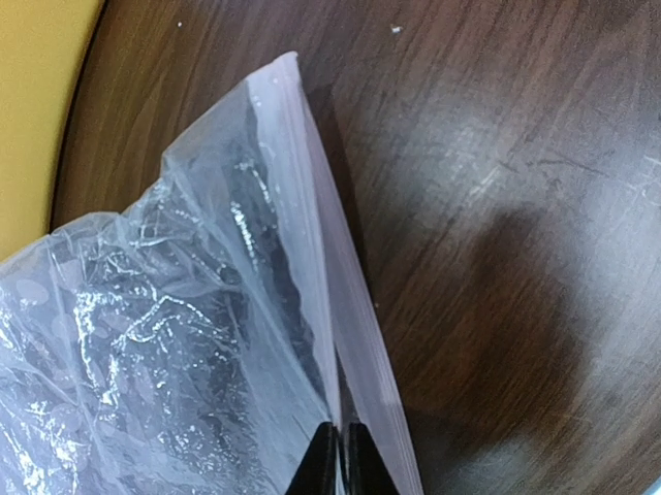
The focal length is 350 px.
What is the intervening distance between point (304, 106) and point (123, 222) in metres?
0.114

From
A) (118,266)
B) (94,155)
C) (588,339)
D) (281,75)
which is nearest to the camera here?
(588,339)

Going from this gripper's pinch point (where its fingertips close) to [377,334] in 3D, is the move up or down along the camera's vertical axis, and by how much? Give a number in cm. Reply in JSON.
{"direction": "up", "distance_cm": 2.9}

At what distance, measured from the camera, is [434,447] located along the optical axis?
102 mm

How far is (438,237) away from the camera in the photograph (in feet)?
0.316

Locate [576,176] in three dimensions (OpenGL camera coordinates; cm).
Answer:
(6.4, 2.2, -7.7)

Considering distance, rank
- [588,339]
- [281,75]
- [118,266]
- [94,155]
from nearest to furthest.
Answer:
[588,339]
[281,75]
[118,266]
[94,155]

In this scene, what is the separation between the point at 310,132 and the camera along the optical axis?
107 millimetres

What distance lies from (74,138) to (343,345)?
0.823 ft

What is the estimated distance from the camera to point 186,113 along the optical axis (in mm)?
138

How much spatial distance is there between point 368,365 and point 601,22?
0.425ft

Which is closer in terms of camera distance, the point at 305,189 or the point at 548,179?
the point at 548,179

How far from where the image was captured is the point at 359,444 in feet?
0.254

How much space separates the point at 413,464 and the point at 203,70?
0.181m

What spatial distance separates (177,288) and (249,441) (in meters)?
0.073

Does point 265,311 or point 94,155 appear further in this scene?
point 94,155

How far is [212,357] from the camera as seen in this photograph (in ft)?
0.441

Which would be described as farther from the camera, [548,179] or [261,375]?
[261,375]

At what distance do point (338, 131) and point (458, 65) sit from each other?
0.142 feet

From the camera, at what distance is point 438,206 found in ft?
0.314

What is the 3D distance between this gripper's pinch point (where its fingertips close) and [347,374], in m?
0.020

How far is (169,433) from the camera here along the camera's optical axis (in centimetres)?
14.7

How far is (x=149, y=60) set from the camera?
0.495ft

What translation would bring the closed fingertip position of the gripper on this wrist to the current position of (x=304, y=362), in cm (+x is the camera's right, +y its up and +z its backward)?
(-1.3, 1.8, -1.9)

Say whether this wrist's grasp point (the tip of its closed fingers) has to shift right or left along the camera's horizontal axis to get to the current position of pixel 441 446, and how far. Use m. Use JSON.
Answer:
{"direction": "right", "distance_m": 0.033}

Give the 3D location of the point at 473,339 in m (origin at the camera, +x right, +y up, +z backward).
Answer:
(0.039, -0.024, -0.094)

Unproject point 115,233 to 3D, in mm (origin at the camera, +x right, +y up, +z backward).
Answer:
(-117, 13, -155)
